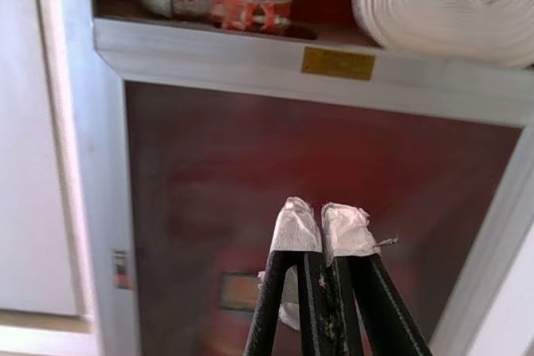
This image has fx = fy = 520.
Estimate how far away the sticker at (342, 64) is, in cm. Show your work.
Physical size: about 8.7 cm
Endpoints: (304, 59), (372, 68)
Size in pixels = sqrt((372 - 304)^2 + (68 - 59)^2) = 69 px
Distance = focal length * physical size / size in pixels = 520 * 8.7 / 69 = 65.6 cm
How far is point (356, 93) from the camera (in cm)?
67.1
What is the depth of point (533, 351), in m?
0.786
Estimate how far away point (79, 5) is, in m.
0.621
